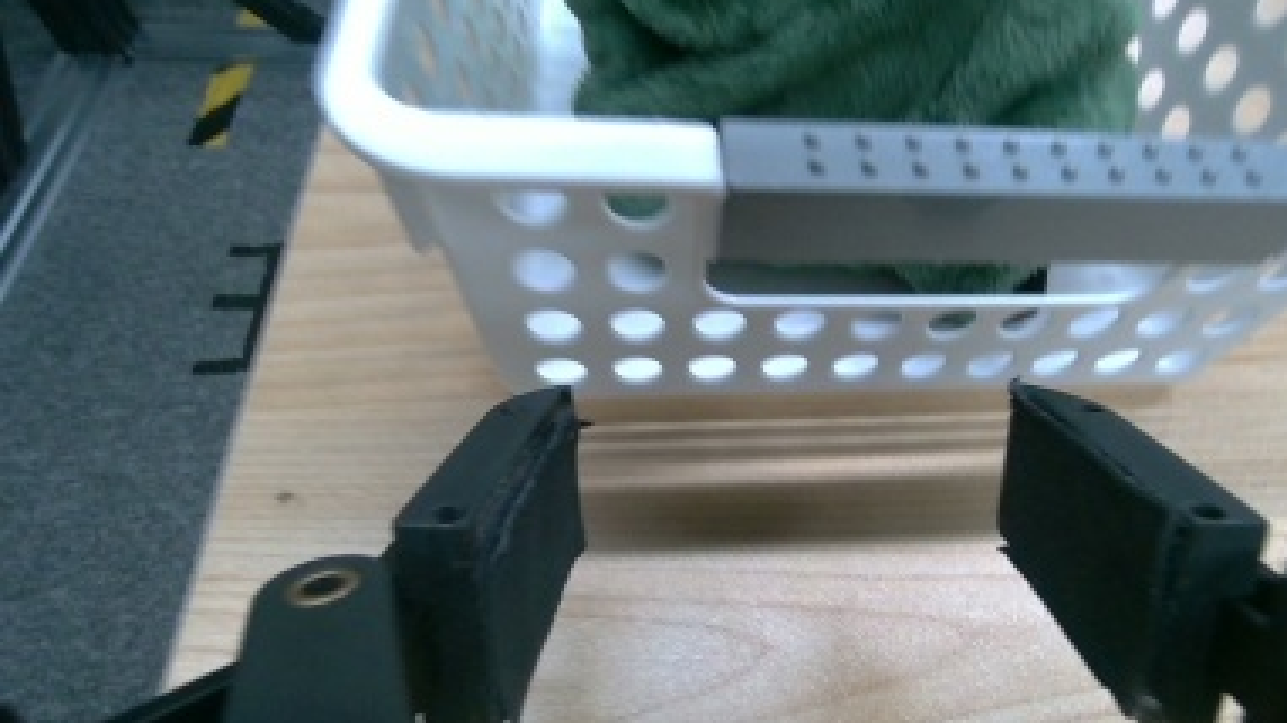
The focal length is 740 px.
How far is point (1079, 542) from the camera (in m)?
0.085
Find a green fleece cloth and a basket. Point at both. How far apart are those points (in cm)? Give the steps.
Green fleece cloth: at (893, 55), depth: about 13.5 cm
Basket: at (1200, 214), depth: about 9.5 cm
Offset in the image plane: about 5.0 cm
Depth offset = 13.5 - 9.5 = 4.0 cm
Straight-line distance = sqrt(offset in the image plane^2 + depth offset^2) = sqrt(5.0^2 + 4.0^2) = 6.4 cm
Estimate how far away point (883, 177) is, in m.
0.087
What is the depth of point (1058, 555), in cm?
8.9
